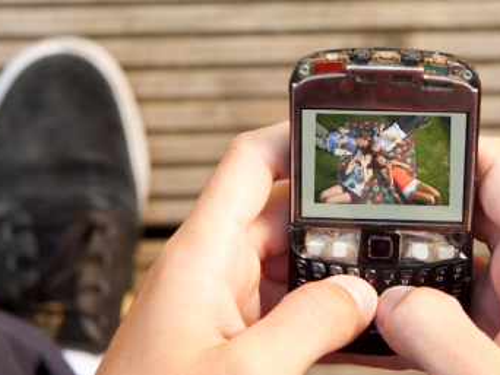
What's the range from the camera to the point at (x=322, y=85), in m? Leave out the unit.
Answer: 0.283
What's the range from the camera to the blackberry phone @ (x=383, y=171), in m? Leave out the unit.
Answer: 0.289
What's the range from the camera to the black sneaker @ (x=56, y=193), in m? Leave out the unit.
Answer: 0.520
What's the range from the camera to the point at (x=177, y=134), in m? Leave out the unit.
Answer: 0.514
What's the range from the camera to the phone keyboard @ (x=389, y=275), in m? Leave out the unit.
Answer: 0.297
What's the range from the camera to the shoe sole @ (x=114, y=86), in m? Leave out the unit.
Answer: 0.510
